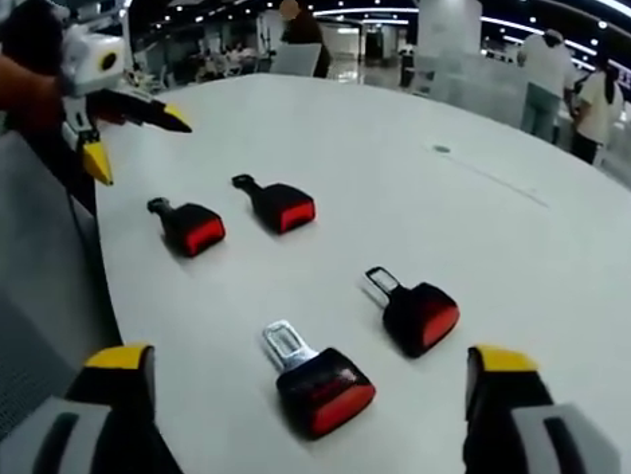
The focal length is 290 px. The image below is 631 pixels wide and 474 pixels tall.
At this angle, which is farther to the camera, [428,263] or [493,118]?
[493,118]

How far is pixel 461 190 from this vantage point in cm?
40.0

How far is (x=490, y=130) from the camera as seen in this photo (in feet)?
2.413

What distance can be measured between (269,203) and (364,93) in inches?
37.18

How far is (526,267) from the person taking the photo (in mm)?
263

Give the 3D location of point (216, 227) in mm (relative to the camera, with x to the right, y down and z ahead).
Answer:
(-100, -9, 277)

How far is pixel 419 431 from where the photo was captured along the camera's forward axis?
145mm

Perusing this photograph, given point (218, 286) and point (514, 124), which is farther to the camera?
point (514, 124)

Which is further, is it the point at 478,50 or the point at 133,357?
the point at 478,50

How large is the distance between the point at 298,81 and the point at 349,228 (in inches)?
49.27

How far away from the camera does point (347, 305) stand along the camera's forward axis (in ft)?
0.764

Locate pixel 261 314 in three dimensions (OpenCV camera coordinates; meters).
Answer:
(-0.044, 0.064, 0.222)

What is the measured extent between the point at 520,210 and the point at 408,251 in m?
0.246

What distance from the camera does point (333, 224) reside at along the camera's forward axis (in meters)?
0.321

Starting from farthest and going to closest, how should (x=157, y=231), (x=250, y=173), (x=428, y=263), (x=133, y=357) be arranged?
1. (x=250, y=173)
2. (x=157, y=231)
3. (x=428, y=263)
4. (x=133, y=357)

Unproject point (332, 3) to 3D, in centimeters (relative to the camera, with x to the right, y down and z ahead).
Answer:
(47.8, -524.6, 478.2)

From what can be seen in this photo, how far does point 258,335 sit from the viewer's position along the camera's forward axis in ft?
0.680

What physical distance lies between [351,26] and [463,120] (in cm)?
585.4

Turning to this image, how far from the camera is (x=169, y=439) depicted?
0.436ft

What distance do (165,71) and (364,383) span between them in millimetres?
6185

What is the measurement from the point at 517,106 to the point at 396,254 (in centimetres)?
115.8

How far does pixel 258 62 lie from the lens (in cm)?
447.5

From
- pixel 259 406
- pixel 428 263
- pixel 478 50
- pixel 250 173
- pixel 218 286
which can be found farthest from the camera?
pixel 478 50
